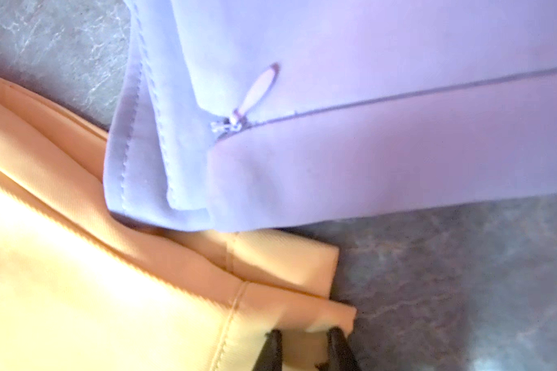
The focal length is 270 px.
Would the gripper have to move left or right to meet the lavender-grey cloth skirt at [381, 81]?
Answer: right
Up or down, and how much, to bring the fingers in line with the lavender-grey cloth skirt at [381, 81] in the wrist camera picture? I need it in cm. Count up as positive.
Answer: 8.0
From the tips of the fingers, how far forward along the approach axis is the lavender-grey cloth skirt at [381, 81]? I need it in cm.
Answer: 1.6
